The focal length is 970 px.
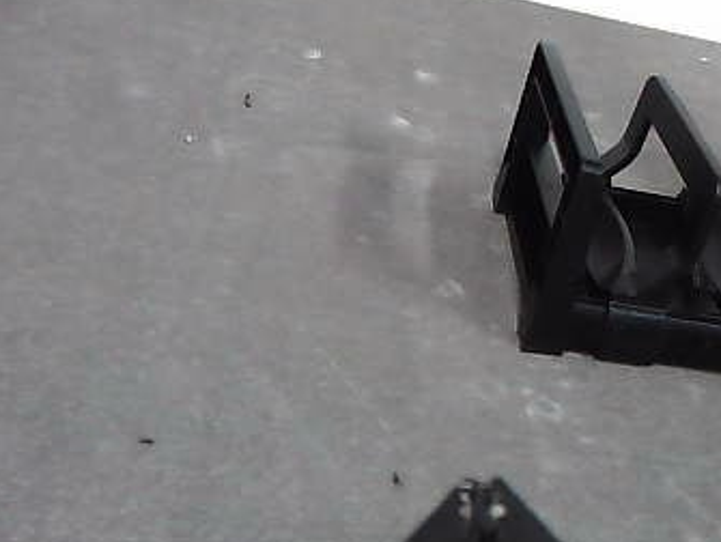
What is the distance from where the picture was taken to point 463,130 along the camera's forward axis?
20.36 inches

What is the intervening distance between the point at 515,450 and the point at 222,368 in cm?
9.9

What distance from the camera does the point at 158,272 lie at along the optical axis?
0.363 meters

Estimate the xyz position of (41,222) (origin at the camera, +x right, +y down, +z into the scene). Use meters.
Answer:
(-0.115, -0.017, 0.375)

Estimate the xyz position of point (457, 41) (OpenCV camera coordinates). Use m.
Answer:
(0.062, -0.146, 0.629)

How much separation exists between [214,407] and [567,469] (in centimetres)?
11.3

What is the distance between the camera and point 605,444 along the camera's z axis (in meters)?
0.323

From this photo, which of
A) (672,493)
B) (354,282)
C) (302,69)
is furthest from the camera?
(302,69)

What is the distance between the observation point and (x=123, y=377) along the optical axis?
0.313 meters

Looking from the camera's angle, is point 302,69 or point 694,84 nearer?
point 302,69

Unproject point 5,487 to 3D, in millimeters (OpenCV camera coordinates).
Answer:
(-93, 58, 271)

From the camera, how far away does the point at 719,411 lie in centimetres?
34.8

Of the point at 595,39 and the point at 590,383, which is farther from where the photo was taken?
the point at 595,39

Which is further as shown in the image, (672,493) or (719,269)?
(719,269)

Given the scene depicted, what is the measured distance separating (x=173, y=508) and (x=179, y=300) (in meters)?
0.096

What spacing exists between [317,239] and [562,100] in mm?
112

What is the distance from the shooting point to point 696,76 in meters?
0.669

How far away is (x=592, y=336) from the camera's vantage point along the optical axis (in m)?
0.360

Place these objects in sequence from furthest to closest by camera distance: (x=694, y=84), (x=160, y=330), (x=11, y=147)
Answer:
1. (x=694, y=84)
2. (x=11, y=147)
3. (x=160, y=330)

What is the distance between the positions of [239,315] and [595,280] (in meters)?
0.133

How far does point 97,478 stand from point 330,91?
0.967ft

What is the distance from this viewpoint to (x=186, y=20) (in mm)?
567

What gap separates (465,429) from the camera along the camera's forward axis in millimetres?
318
